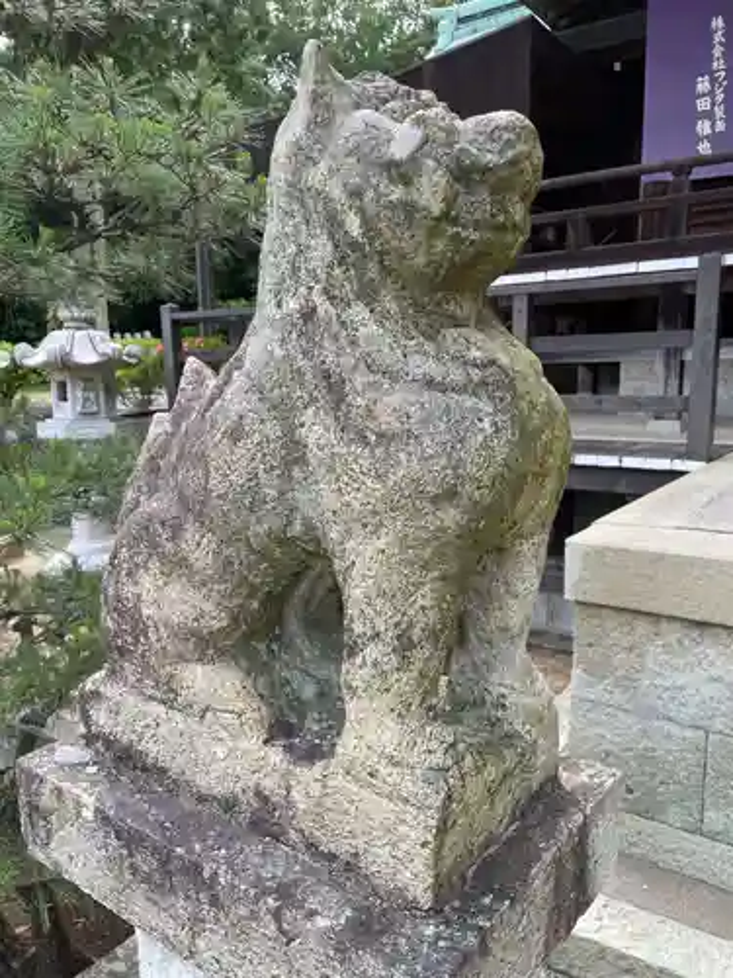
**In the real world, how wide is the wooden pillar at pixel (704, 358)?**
0.3 ft

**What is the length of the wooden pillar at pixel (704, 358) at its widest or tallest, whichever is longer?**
2.7 ft

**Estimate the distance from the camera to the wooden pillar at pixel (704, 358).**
15.7 ft

